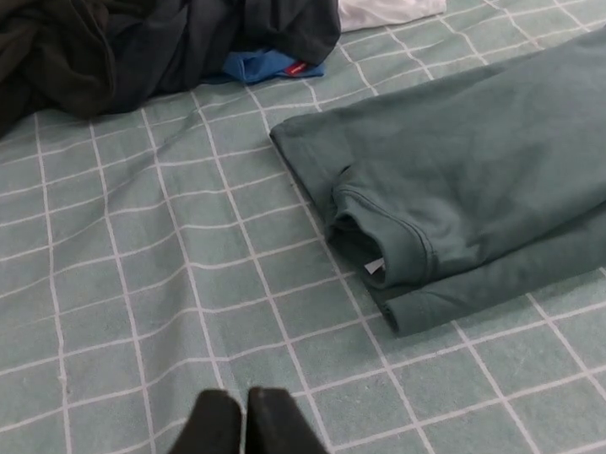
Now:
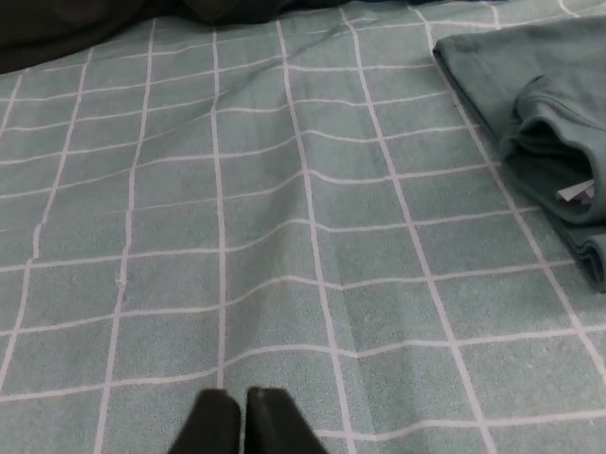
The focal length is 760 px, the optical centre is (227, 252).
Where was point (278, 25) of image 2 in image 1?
[144, 114]
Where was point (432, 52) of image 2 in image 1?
[269, 136]
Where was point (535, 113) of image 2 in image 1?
[344, 207]
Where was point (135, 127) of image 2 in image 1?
[42, 231]
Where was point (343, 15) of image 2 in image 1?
[195, 100]
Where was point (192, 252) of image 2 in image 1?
[112, 344]
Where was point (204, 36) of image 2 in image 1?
[83, 131]
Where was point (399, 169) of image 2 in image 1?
[256, 248]
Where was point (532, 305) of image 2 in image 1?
[357, 353]
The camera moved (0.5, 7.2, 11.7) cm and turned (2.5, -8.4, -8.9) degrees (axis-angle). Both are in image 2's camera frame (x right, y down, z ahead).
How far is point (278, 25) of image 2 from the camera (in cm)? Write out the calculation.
Same point in image 1: (144, 114)
Lens distortion: small
Corrected for the turn = (144, 114) rotated by (-2.5, 8.4, 8.9) degrees = (275, 146)
Disparity in y = 146 − 25 = 121 px
Pixels from centre = 146 − 252 = -106 px
Depth = (focal length × move down − pixels from centre × move ahead) / disparity = (760 × 7.2 − (-106) × 11.7) / 121 = (5472 − (-1240.2)) / 121 = 6712.2 / 121 = 55.5 cm
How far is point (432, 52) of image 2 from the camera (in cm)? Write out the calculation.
Same point in image 1: (269, 136)
Lens distortion: small
Corrected for the turn = (269, 136) rotated by (-2.5, 8.4, 8.9) degrees = (397, 184)
Disparity in y = 184 − 52 = 132 px
Pixels from centre = 184 − 252 = -68 px
Depth = (focal length × move down − pixels from centre × move ahead) / disparity = (760 × 7.2 − (-68) × 11.7) / 132 = (5472 − (-795.6)) / 132 = 6267.6 / 132 = 47.5 cm
